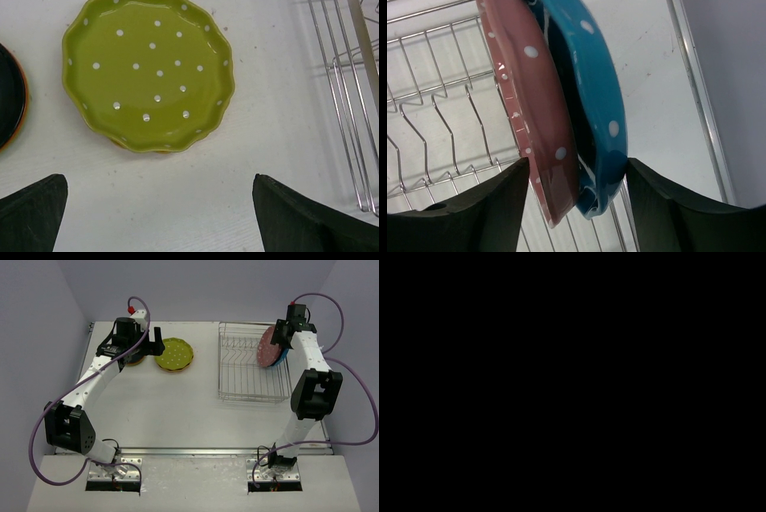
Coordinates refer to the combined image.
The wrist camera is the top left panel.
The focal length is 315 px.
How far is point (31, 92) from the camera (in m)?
0.35
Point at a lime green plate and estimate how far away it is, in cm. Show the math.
Location: (149, 66)
Edge pixels: (71, 25), (224, 112)
Span in pixels = sqrt((224 - 71)^2 + (112 - 25)^2) = 176 px
Actual span ≈ 18.7 cm
Distance = focal length * actual span / span in pixels = 315 * 18.7 / 176 = 33.5 cm
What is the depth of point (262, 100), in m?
0.40
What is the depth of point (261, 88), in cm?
40.6
